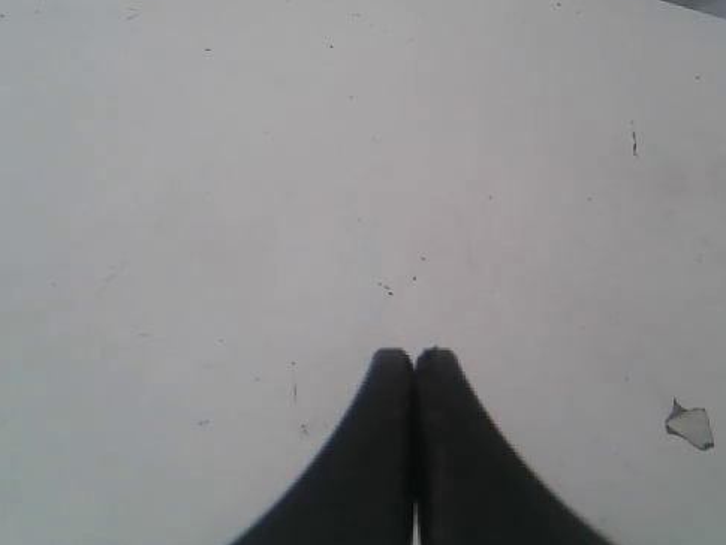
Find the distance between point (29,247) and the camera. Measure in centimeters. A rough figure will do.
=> 30 centimeters.
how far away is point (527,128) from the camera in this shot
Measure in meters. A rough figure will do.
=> 0.43 meters.
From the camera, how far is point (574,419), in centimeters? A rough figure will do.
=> 29 centimeters.
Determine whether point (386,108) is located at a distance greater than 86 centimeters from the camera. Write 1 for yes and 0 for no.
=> 0
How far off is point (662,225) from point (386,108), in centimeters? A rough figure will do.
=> 17 centimeters.
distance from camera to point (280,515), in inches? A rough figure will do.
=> 3 inches.
